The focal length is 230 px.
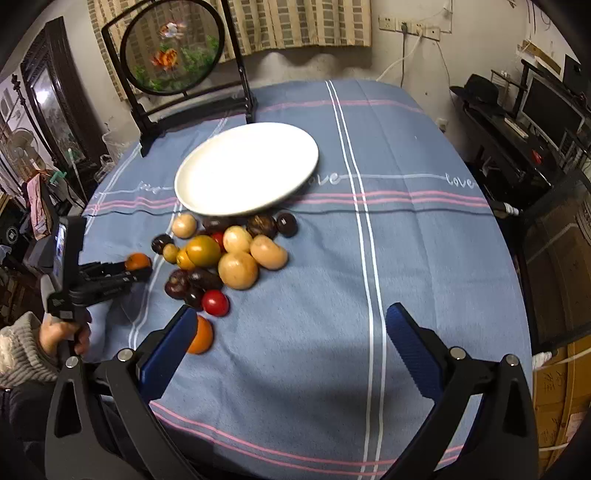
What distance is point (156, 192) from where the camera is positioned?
412mm

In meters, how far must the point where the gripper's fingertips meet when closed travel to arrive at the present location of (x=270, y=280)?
0.143

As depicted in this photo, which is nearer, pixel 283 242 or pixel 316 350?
pixel 316 350

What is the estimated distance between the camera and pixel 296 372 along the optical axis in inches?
8.07

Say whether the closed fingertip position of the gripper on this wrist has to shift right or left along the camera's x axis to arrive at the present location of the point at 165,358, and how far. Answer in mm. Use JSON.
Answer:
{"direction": "left", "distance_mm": 53}

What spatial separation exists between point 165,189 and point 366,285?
1.362 feet

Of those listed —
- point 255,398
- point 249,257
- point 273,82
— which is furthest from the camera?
point 273,82

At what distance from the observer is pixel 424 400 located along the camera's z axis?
0.162 m

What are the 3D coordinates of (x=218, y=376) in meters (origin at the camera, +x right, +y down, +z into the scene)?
(-0.082, 0.148, 0.206)

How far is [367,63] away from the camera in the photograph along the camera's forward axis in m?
0.854

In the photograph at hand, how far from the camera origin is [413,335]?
8.0cm

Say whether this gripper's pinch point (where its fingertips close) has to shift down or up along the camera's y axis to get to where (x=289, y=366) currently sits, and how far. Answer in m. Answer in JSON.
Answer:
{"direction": "down", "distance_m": 0.093}

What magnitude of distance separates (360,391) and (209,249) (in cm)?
22.7

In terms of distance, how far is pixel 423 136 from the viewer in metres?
0.383

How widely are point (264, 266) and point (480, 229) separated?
0.317 m

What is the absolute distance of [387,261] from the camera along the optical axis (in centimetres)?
25.7

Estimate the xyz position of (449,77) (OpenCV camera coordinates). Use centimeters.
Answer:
(87.4, -91.6, 78.1)

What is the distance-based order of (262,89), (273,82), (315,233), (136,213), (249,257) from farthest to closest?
(273,82), (262,89), (136,213), (315,233), (249,257)

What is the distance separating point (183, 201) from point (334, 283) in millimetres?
258

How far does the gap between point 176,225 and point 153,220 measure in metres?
0.092

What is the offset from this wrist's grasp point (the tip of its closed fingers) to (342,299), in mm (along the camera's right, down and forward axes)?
(53, 28, 111)

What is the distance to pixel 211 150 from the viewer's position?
0.427m

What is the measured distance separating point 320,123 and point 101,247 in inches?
21.36

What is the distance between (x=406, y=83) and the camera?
89.9 centimetres

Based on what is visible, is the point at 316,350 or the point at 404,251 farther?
the point at 404,251

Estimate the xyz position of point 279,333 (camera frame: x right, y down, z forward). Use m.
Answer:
(-0.015, 0.099, 0.230)

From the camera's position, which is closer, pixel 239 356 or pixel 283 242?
pixel 239 356
